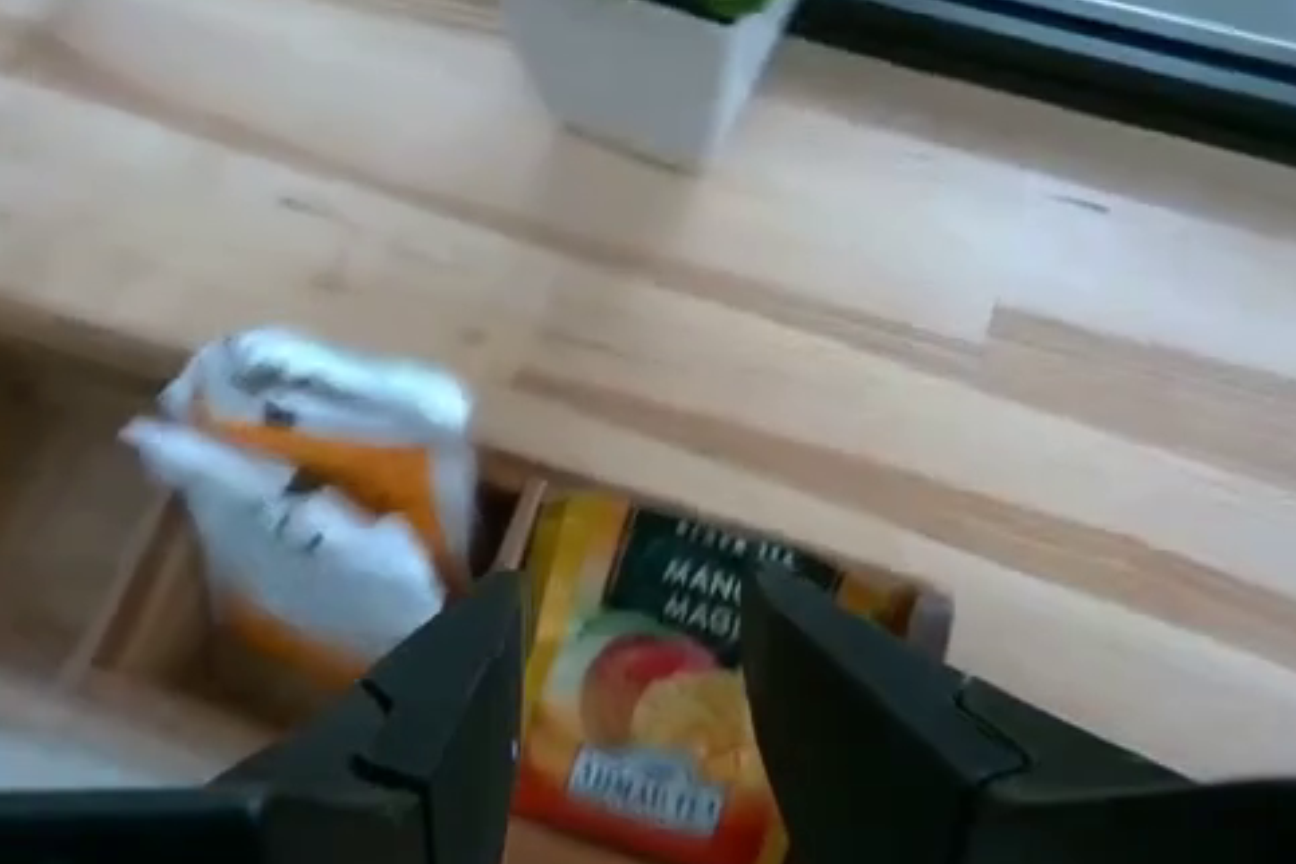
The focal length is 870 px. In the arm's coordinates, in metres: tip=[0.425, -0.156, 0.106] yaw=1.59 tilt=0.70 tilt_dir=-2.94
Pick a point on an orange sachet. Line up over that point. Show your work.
Orange sachet: pixel (626, 709)
Spot straight below the gripper: (659, 657)
Gap right in the picture ≈ -0.007 m
Gap up in the picture ≈ -0.010 m
Picture right, in the arm's axes = (cos(yaw), sin(yaw)) = (cos(1.59), sin(1.59)) = (-0.019, 1.000)
Picture up, in the arm's axes = (-sin(yaw), cos(yaw)) = (-1.000, -0.019)
Move = gap right · picture right + gap up · picture up = -0.007 · (-0.019, 1.000) + (-0.010) · (-1.000, -0.019) = (0.010, -0.007) m
Target = tip + move = (0.425, -0.156) + (0.010, -0.007) = (0.435, -0.163) m
Length of the move = √(0.010² + (-0.007)²) = 0.012 m
Lined up already (within 0.02 m)? 0.012 < 0.02, so yes
